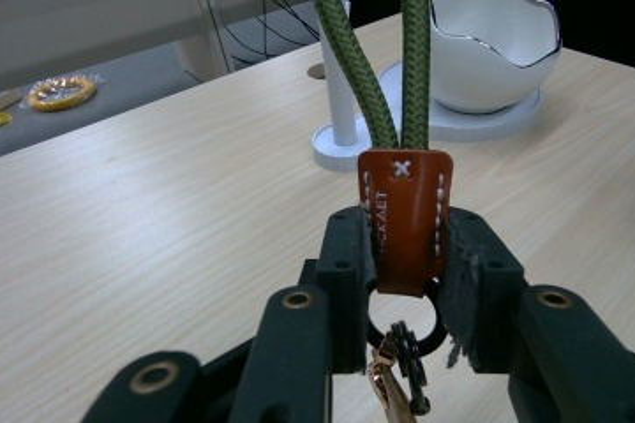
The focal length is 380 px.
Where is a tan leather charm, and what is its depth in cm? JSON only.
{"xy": [404, 175], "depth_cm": 8.9}
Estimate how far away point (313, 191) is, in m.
0.314
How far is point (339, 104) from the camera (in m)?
0.314
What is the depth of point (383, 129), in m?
0.094
